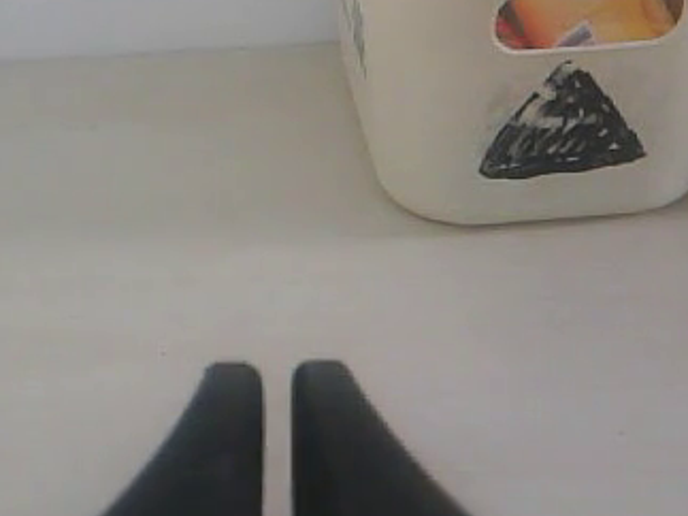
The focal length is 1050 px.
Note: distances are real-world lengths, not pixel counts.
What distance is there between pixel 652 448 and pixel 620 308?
0.079m

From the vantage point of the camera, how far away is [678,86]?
450 mm

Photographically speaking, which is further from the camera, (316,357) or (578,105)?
(578,105)

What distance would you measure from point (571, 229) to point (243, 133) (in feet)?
0.618

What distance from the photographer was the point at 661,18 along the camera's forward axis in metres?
0.444

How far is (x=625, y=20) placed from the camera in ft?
1.572

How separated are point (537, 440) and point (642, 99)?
0.527 feet

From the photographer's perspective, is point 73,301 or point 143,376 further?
point 73,301

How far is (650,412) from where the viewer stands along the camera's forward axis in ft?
1.273

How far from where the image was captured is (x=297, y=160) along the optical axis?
546 mm

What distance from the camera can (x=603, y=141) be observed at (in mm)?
461

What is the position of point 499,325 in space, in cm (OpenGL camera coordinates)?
(6.2, -2.7, -43.0)

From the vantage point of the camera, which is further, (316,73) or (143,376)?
(316,73)

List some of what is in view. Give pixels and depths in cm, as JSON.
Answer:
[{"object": "triangle bin", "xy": [563, 122], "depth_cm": 45.2}]

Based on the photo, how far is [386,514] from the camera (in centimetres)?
8.3

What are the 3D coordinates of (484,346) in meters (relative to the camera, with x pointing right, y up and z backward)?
(0.055, -0.034, -0.419)

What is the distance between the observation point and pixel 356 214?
50.1cm

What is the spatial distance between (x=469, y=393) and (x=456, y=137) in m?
0.117
